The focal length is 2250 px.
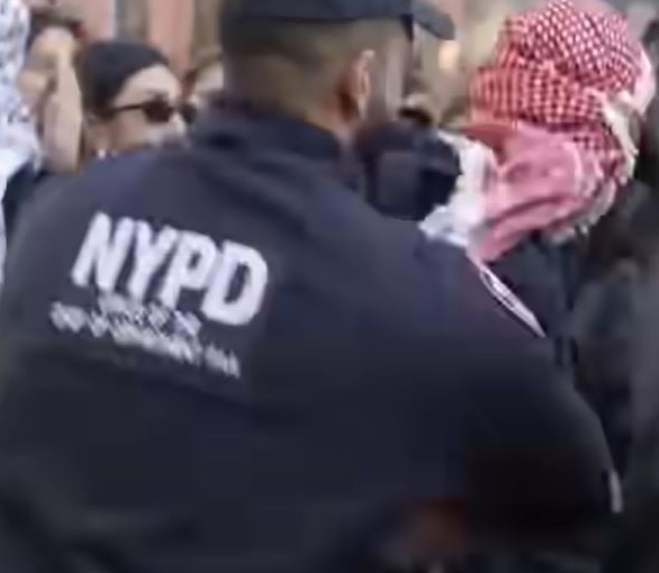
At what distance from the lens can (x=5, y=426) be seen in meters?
2.27

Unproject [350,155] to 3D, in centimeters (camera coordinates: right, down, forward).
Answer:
(2, -13, 231)

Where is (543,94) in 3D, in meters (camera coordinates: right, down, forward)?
(0.33, -0.29, 3.45)

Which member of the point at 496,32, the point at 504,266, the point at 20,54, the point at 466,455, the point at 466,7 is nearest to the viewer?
the point at 466,455

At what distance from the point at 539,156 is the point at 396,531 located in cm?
130

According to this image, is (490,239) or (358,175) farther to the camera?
(490,239)

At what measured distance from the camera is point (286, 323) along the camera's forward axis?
213 centimetres

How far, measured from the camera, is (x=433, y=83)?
540 cm

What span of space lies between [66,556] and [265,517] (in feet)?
0.67

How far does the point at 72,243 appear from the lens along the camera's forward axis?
2.31 meters

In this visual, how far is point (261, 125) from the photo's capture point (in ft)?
7.36

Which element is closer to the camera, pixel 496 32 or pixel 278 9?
pixel 278 9

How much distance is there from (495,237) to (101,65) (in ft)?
5.79

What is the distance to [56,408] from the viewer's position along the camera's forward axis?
2.22 metres

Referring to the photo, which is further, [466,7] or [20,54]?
[466,7]

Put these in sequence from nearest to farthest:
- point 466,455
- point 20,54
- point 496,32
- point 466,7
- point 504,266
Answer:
1. point 466,455
2. point 504,266
3. point 496,32
4. point 20,54
5. point 466,7

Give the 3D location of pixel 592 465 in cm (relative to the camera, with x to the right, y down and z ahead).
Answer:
(26, 17, 220)

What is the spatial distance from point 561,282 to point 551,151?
22 cm

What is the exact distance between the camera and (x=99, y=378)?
7.23 ft

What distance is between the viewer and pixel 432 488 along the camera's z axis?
213 centimetres

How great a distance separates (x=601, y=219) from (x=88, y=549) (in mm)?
1551

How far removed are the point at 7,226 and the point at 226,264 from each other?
2126 mm

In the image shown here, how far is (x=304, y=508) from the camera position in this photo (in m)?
2.11
